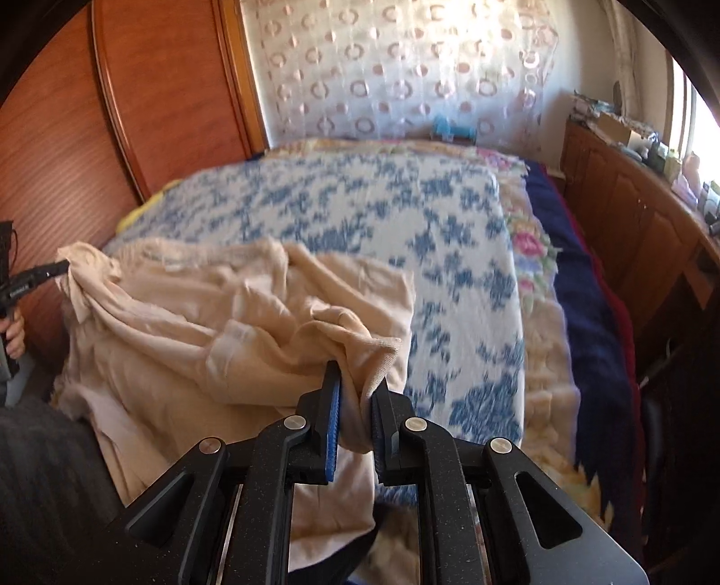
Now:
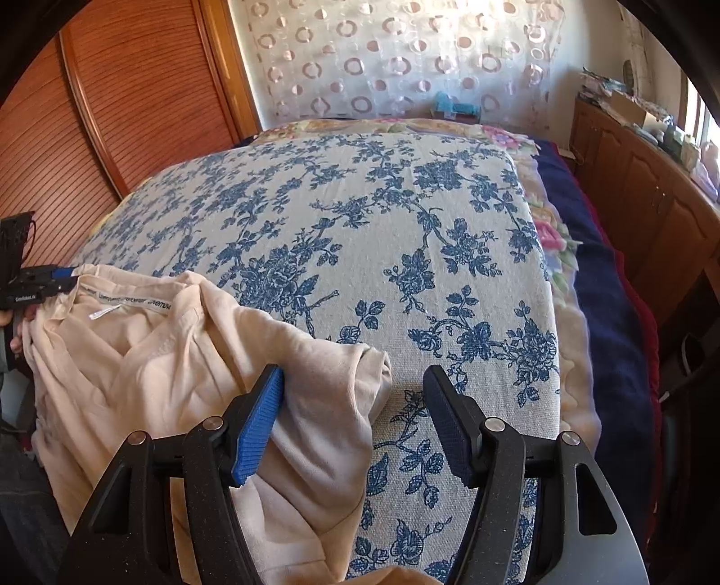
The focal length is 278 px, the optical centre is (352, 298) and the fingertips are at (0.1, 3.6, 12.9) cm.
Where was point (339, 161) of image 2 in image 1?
[363, 175]
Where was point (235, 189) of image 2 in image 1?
[281, 191]
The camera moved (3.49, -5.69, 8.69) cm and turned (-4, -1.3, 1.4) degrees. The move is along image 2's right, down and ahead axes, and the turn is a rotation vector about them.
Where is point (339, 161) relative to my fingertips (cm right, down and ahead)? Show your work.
Same point in image 1: (363, 175)
Lens distortion: too large to triangulate
Depth by eye: about 28.6 cm
Right of the camera: about -1.5 cm
Down from the camera: about -15.4 cm
From the fingertips = (right, down, depth) - fingertips = (-1.5, -15.4, 28.6) - (0.1, 3.6, 12.9) = (-1.6, -19.0, 15.7) cm
If I closed now, would that point be between the fingertips? no
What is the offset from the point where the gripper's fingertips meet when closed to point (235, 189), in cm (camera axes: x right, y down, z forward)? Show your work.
Same point in image 1: (281, 191)
Lens distortion: too large to triangulate
Depth by eye: about 28.8 cm
Right of the camera: about -13.8 cm
Down from the camera: about -12.8 cm
From the fingertips = (right, down, depth) - fingertips = (-13.8, -12.8, 28.8) - (0.1, 3.6, 12.9) = (-13.9, -16.4, 15.9) cm
If I closed now, would that point be between the fingertips? no
